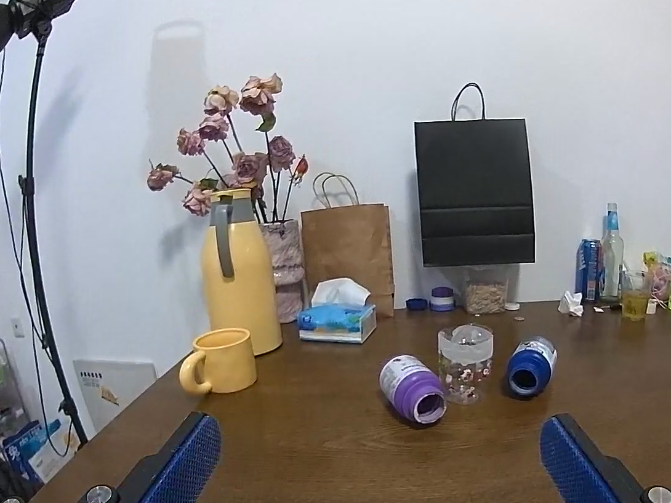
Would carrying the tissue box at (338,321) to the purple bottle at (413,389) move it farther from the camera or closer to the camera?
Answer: closer
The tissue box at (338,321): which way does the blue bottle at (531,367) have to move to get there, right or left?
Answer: left
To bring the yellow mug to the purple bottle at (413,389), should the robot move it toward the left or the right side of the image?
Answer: right
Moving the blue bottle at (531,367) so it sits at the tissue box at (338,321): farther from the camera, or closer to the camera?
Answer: farther
